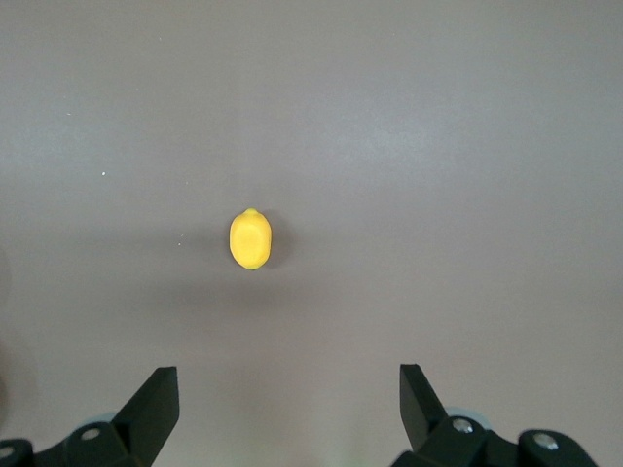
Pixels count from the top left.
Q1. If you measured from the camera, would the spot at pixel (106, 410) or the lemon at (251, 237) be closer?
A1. The lemon at (251, 237).

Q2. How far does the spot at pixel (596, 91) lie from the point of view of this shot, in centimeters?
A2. 55cm.

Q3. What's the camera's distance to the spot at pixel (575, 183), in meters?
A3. 0.57m.

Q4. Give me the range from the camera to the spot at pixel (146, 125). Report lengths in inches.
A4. 23in.

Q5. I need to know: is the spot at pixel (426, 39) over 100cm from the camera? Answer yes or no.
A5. No.

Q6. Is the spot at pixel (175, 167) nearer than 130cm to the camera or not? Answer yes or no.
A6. Yes.

